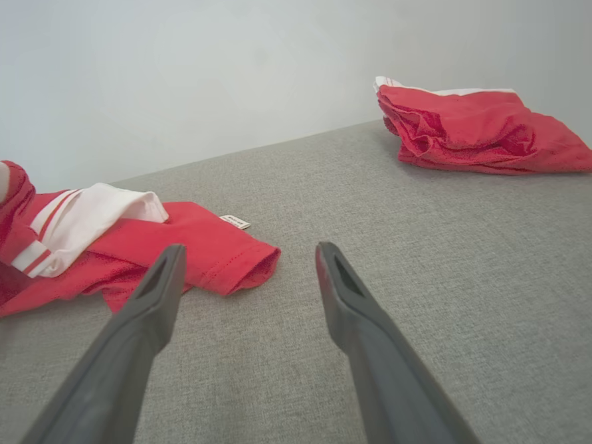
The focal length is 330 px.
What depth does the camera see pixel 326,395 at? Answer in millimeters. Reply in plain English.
In camera coordinates, pixel 326,395 has a depth of 154 mm.
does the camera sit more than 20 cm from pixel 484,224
Yes
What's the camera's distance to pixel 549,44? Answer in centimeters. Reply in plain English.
The z-distance from the camera to pixel 549,44 is 64.7 cm.
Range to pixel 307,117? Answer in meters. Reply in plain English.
Pixel 307,117 lies at roughly 0.621 m from the camera.
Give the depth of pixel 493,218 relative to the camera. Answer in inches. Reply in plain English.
Pixel 493,218 has a depth from the camera of 9.8 in.
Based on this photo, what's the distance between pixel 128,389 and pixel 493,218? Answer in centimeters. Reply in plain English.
The vector from pixel 128,389 to pixel 493,218 has a length of 26.2 cm.
